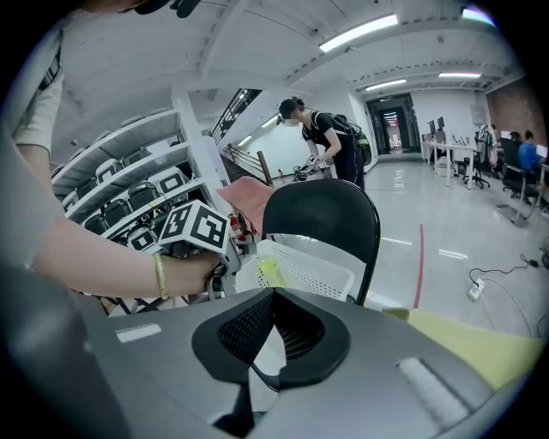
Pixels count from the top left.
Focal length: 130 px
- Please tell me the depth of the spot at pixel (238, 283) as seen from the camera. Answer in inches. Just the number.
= 17.3
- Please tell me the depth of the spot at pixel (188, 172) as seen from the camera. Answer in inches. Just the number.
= 62.2
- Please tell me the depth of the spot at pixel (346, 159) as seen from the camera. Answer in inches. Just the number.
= 41.1
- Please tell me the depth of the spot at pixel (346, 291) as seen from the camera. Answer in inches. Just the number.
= 8.4
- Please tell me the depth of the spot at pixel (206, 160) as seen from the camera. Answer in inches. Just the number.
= 61.0
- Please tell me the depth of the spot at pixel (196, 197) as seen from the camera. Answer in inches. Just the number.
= 72.1
